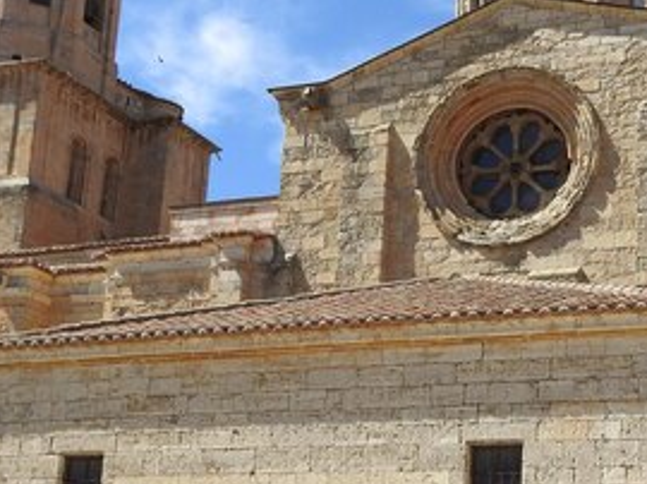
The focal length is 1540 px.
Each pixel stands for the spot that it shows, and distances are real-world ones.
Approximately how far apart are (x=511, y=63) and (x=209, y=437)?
7.64 meters

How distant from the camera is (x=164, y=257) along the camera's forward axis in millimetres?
21978

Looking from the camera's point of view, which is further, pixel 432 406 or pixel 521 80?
pixel 521 80

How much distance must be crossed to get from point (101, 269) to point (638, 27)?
8.77 metres

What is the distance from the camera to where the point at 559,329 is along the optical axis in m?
13.4

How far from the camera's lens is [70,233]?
98.7ft

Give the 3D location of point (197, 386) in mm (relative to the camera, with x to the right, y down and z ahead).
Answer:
(-1218, 1410, 15003)

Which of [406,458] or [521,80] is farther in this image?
[521,80]

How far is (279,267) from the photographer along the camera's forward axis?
20808 mm

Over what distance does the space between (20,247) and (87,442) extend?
44.0ft

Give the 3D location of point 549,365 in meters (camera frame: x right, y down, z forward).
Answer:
(2.00, 1.09, 13.45)

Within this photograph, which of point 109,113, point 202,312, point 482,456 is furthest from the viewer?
point 109,113

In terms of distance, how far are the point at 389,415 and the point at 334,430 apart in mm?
556

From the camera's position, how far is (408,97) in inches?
812

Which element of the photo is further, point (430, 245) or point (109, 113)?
point (109, 113)

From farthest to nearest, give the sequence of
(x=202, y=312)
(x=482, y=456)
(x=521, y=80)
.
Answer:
(x=521, y=80) > (x=202, y=312) > (x=482, y=456)

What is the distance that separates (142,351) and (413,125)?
6520mm

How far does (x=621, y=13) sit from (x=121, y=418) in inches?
337

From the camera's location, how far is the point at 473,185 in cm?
2040

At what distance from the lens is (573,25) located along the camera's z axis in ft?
65.2

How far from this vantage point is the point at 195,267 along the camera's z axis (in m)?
21.7

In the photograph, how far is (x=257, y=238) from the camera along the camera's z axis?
2093 centimetres

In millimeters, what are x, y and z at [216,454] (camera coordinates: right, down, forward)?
(-1011, 2017, 14650)
